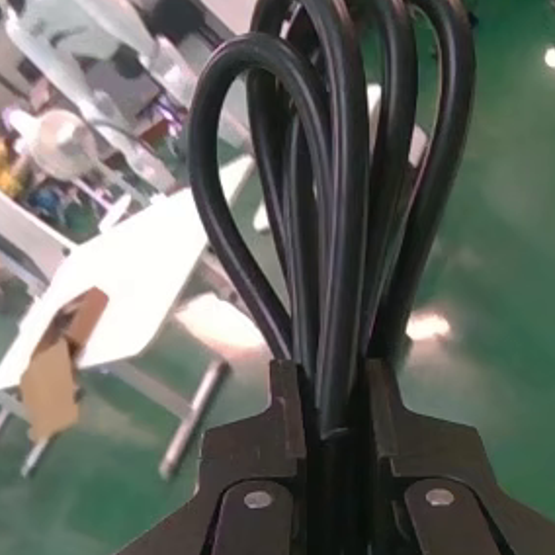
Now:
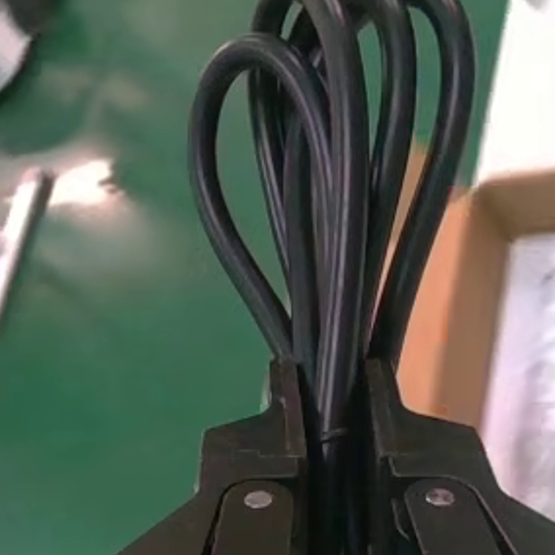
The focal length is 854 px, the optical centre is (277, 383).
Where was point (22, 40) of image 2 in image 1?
hidden
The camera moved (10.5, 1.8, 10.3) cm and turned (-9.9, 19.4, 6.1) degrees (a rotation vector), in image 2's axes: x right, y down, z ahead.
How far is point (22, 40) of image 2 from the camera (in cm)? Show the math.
Same point in image 1: hidden, so can't triangulate
Depth ~ 265.0 cm
